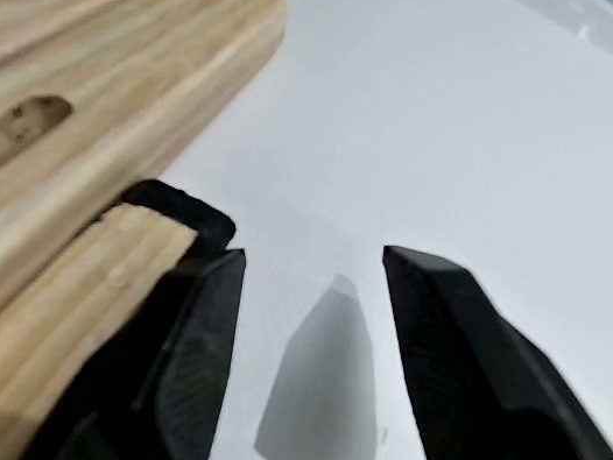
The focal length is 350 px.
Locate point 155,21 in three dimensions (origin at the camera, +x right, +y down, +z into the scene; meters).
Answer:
(-0.044, -0.060, 0.105)

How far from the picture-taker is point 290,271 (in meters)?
0.099

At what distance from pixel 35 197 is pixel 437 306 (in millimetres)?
79

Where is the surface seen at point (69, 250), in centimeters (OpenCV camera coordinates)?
(-4.9, 0.4, 7.2)

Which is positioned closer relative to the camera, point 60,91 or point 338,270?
point 60,91

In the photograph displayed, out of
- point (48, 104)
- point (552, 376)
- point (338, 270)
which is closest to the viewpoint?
point (552, 376)

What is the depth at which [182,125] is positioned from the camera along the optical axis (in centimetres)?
10.2

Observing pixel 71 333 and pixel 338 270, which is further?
pixel 338 270

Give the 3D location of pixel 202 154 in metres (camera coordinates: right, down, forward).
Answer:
(-0.032, -0.024, 0.111)

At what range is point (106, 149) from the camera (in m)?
0.077

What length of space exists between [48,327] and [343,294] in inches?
2.70

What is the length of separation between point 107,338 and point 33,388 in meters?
0.013

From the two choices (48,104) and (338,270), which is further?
(338,270)

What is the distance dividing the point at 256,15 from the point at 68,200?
0.094m

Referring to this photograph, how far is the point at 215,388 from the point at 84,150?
58 mm

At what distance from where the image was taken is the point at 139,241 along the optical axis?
7.9 cm

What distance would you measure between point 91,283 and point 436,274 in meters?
0.071

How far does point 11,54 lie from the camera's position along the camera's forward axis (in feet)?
0.266

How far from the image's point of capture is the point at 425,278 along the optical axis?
0.075 meters

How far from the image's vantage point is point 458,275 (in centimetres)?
7.3

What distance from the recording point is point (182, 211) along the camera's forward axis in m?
0.089

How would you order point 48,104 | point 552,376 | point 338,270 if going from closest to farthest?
point 552,376, point 48,104, point 338,270

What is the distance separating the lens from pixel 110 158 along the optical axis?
7.8 centimetres
